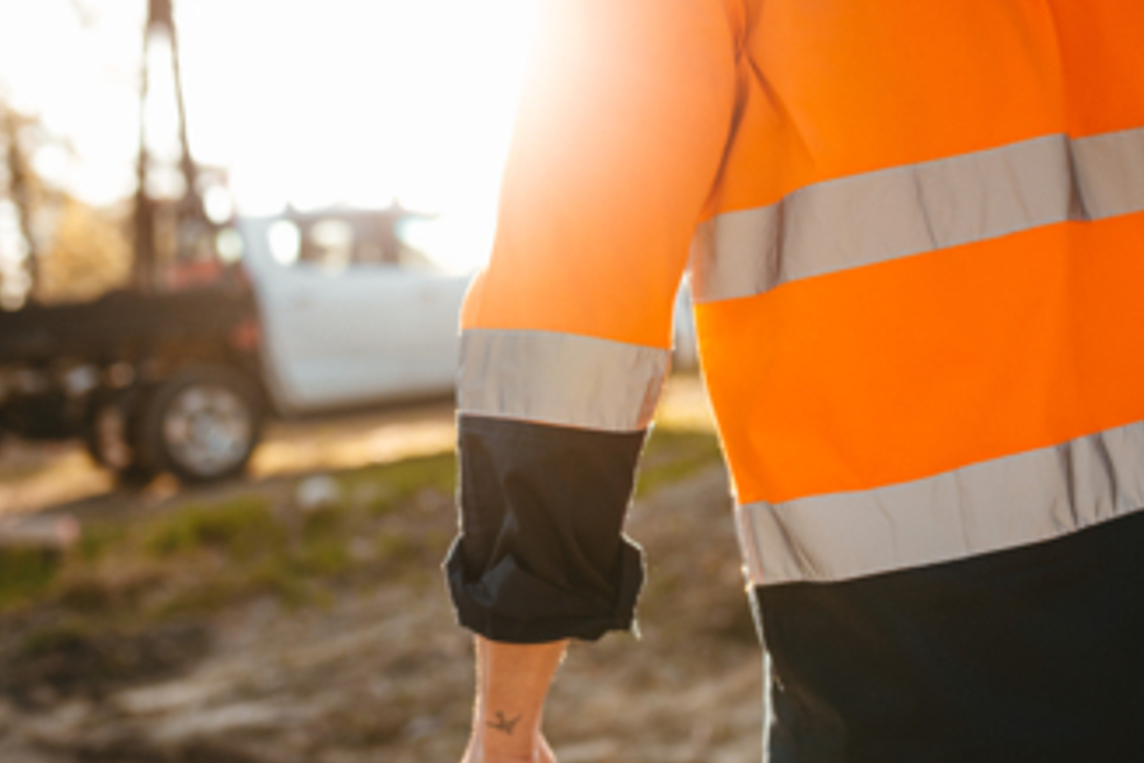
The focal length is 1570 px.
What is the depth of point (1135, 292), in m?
1.264
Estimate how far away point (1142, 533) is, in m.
1.254
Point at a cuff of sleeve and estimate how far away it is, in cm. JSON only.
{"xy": [540, 603], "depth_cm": 121.3}
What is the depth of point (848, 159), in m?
1.215
